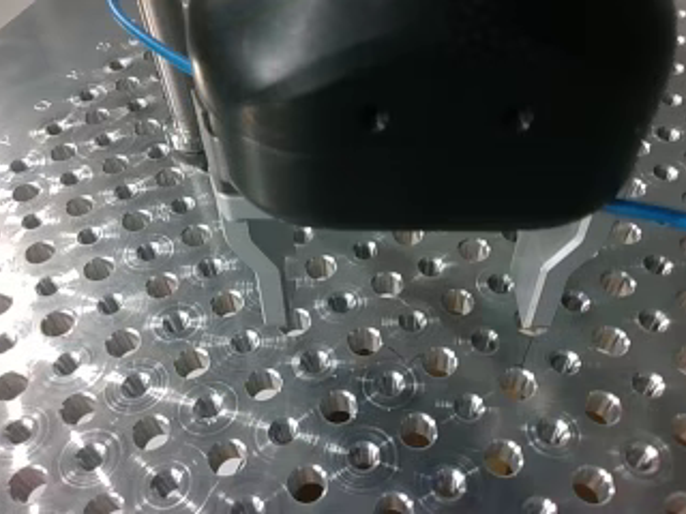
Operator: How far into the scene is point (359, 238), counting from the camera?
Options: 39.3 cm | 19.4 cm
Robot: 19.4 cm
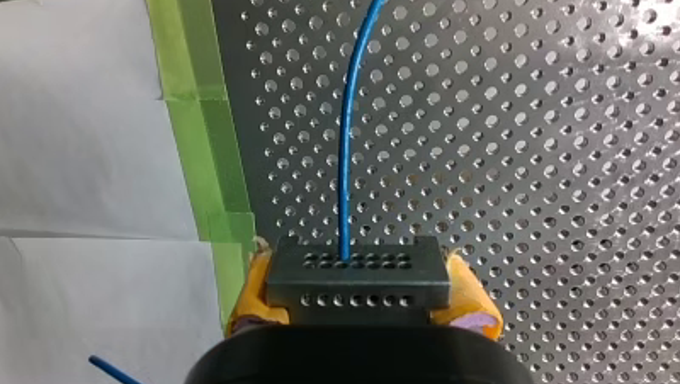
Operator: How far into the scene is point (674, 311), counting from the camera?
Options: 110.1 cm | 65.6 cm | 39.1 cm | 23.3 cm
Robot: 39.1 cm
